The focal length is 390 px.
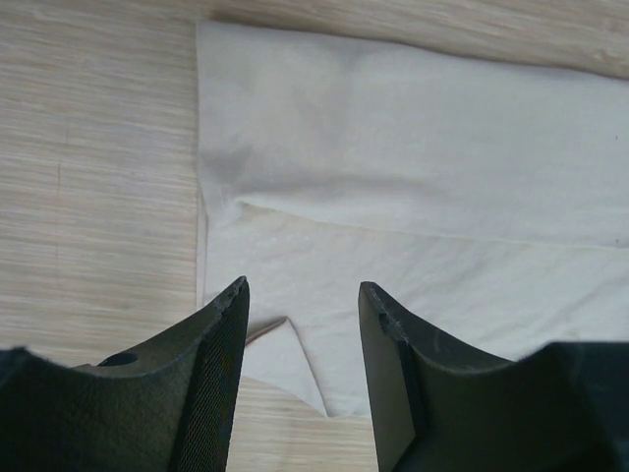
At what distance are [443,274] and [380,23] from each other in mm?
185

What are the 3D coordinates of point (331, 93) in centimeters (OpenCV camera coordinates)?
(1.0, -8.8, 23.5)

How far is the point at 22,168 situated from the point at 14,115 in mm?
34

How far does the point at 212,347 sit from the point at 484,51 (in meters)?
0.232

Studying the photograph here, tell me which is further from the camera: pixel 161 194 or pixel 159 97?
pixel 161 194

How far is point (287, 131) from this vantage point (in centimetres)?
24.4

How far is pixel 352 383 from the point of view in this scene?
357 millimetres

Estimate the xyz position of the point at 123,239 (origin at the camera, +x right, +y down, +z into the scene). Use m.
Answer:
(-0.137, 0.001, 0.273)

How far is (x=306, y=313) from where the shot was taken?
314 millimetres

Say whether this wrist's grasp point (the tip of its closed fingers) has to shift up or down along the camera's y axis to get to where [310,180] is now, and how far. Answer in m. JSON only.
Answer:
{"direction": "up", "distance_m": 0.057}

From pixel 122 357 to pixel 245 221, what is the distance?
0.199 metres

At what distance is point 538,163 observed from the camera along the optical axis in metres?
0.264

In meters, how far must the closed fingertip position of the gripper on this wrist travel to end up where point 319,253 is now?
0.139

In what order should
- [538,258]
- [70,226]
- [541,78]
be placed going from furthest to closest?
1. [538,258]
2. [70,226]
3. [541,78]

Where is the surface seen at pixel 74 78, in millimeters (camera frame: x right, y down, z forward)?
(-140, -93, 222)

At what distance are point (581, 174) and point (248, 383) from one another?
317 millimetres

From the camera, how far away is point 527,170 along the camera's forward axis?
265mm

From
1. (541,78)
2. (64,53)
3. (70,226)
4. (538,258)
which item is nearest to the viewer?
(64,53)

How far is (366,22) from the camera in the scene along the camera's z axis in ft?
0.716

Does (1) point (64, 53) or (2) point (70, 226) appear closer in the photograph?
(1) point (64, 53)

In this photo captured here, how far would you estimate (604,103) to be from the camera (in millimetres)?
247

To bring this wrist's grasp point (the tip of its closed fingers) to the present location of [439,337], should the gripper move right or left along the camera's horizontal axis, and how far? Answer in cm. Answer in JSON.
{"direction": "right", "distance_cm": 3.2}

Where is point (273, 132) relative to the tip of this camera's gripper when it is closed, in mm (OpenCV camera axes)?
(-23, -85, 94)

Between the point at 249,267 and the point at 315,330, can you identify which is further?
the point at 315,330

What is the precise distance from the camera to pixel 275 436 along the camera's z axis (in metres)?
0.389

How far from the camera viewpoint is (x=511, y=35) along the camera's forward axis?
0.741ft

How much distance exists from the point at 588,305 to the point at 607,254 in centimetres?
5.1
